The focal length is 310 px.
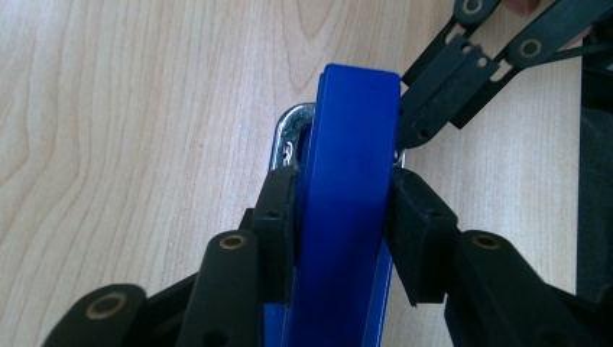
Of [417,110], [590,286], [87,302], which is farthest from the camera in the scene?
[590,286]

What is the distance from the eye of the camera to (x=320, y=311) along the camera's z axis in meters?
0.078

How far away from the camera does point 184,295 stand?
65mm

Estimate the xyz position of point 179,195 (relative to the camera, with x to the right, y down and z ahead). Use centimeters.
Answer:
(-5.6, 1.0, 13.9)

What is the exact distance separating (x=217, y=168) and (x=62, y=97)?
8.2 centimetres

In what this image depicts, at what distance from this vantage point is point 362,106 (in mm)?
79

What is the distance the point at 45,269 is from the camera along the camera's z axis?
0.438ft

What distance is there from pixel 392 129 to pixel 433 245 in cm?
3.0

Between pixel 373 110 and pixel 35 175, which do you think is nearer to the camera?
pixel 373 110

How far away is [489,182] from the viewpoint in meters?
0.142

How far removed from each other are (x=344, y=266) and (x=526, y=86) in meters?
0.137

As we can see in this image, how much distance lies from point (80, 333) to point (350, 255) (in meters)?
0.054

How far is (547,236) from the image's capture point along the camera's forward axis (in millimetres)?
138

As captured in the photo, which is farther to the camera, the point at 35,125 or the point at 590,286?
the point at 590,286

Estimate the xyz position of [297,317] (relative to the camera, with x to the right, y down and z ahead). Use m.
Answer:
(-0.002, 0.036, 0.079)

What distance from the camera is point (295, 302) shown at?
0.078m

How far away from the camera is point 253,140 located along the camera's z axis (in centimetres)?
14.4
